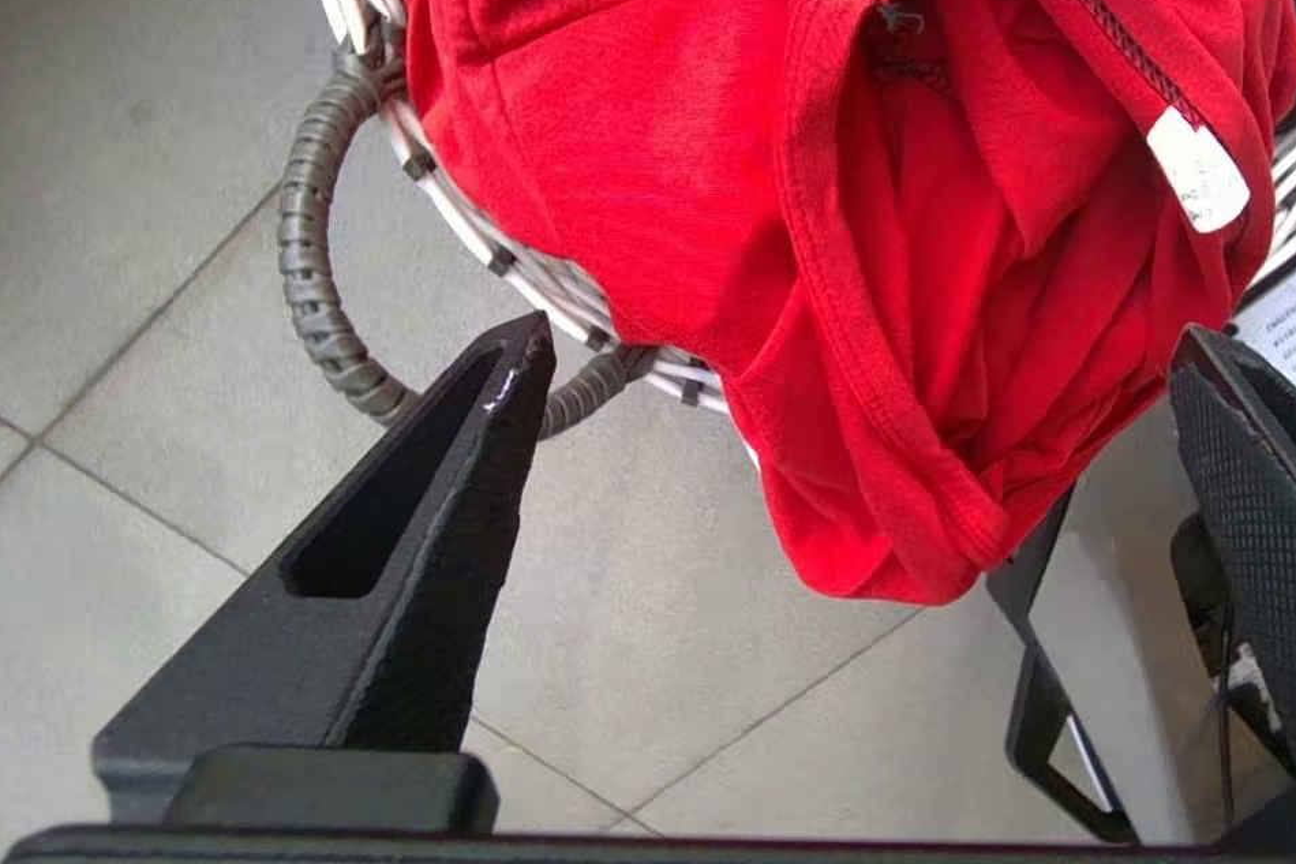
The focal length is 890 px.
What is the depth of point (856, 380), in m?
0.227
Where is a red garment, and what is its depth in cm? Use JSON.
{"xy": [842, 176], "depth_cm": 20.2}
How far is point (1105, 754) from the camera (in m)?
0.551
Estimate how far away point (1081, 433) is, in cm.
27.7
